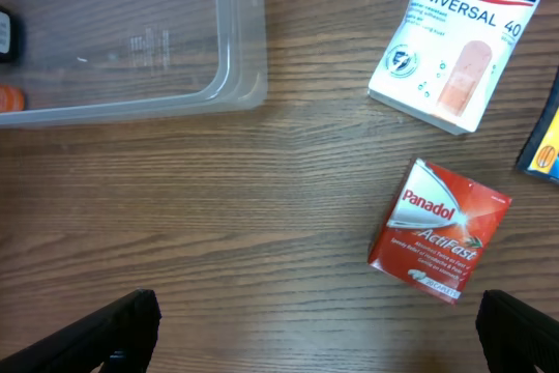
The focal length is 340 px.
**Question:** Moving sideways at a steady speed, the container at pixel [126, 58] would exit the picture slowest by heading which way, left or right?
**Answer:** Right.

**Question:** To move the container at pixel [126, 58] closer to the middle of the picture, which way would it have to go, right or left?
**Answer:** Right.

